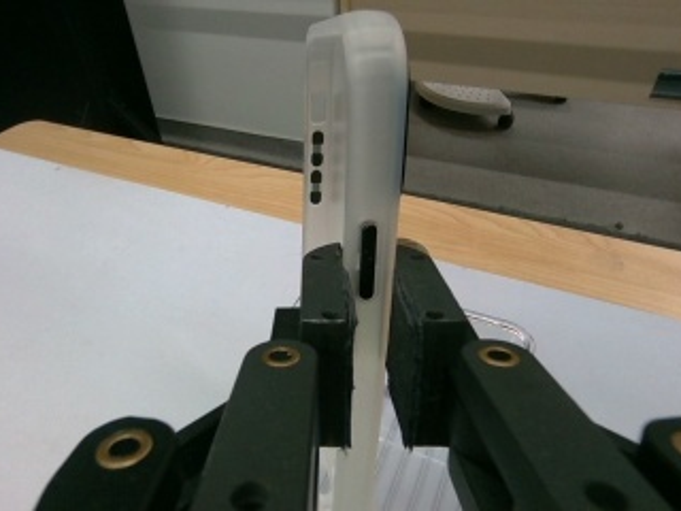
Need depth of the point at (541, 288) from the camera. In inches, please. Answer in a sentence. The depth is 12.1 inches.
How far is the point at (247, 22) located from the point at (511, 222)? In inches, please. Tell me briefly. approx 49.9 inches
Estimate how far the point at (143, 135) lies from the point at (279, 62) in the physical scene. In inches, please. Tell me briefly. ~19.8 inches
Depth estimate for the point at (335, 341), please. In inches, please. Tell me briefly. 3.1 inches or so.
Has the point at (554, 20) got more than 30 inches of space between it and the camera? Reply YES or NO. YES
Give the depth of the point at (279, 62) relative to the camera. In inches, please. Answer in a sentence. The camera is 56.2 inches from the point at (279, 62).
